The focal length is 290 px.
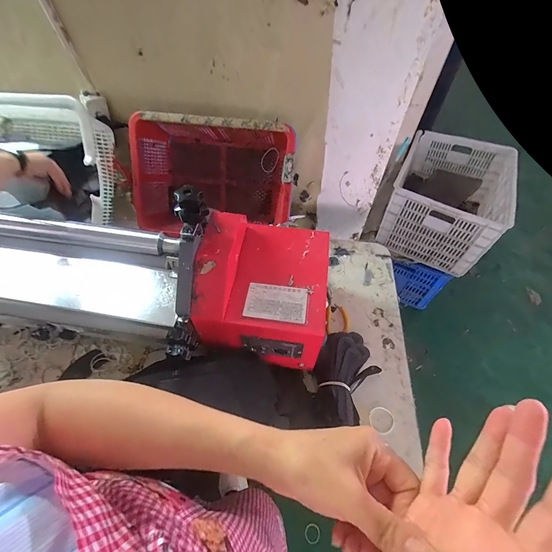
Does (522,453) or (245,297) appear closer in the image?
(522,453)

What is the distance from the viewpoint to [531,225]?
1879 mm

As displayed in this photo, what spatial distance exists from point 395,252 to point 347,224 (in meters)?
0.461

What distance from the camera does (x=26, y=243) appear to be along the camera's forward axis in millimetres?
511

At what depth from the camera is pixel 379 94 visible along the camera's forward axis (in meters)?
0.668

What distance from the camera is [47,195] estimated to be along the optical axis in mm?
655

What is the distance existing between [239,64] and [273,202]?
1.101 ft

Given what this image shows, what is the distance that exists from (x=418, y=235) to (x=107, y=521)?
130.5 centimetres

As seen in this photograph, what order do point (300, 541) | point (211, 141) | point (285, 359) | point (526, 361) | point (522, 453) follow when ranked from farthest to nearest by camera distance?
point (526, 361)
point (300, 541)
point (211, 141)
point (285, 359)
point (522, 453)

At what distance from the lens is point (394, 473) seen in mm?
207

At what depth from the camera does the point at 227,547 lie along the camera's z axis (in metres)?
0.345

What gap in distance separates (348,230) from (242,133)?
48.0cm

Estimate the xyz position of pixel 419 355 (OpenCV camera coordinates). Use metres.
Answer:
(0.697, 0.387, 1.404)

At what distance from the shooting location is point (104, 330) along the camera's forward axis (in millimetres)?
486

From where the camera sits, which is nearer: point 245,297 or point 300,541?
point 245,297

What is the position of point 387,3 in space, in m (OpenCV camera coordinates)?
(0.215, -0.523, 0.557)

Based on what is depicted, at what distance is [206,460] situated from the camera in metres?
0.232

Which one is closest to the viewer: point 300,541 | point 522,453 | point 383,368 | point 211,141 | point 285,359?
point 522,453

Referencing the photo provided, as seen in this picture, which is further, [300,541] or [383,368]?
[300,541]

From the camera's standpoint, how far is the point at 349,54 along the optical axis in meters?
0.620

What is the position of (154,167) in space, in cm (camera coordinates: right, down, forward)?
(-35.3, -31.5, 83.7)

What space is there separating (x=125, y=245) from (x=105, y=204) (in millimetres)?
286

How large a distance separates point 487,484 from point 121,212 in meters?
1.119
